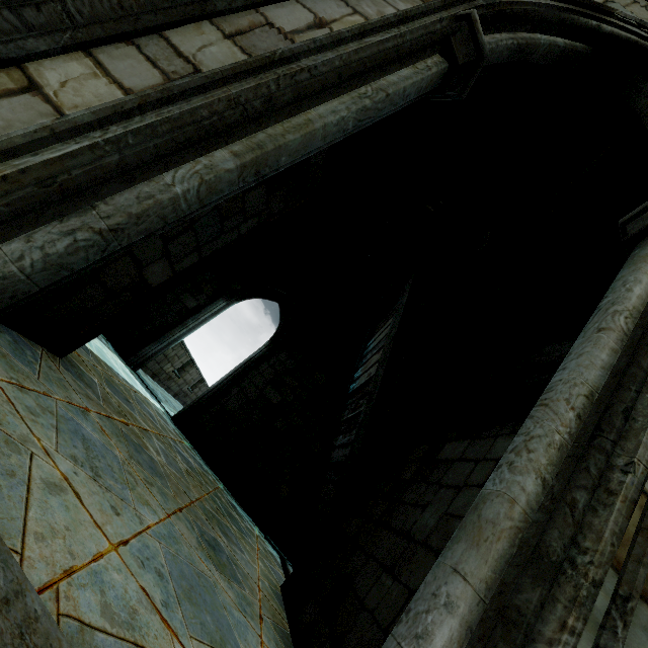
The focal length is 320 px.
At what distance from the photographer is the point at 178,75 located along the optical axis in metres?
1.27

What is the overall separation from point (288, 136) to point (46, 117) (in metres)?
0.89

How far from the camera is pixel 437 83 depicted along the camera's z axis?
2.14 metres

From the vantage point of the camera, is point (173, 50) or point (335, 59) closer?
point (173, 50)

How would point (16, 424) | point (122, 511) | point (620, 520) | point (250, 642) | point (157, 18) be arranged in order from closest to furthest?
point (620, 520)
point (157, 18)
point (16, 424)
point (122, 511)
point (250, 642)

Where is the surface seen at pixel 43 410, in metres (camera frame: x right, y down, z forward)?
(-1.84, 0.57, 2.12)

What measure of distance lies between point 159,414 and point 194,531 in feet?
14.3

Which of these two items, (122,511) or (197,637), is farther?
(122,511)

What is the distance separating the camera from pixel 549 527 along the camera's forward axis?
93 centimetres

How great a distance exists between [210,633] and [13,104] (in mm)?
2693

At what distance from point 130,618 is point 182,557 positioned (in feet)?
3.59

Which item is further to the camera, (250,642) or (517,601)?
(250,642)

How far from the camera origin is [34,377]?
7.90 feet

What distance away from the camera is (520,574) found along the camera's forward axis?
88cm

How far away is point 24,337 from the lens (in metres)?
2.86

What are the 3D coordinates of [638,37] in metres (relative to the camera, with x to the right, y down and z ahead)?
(2.46, -2.24, 2.53)

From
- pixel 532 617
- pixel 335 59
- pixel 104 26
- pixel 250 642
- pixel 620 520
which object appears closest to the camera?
pixel 532 617

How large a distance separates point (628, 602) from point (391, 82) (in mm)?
2337

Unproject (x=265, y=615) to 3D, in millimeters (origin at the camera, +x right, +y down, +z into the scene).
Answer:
(-560, 2801, 3117)

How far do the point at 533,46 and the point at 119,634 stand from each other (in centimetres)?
426

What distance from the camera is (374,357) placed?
7.79 metres

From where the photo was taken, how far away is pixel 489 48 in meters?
2.28

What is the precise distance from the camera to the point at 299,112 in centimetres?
157
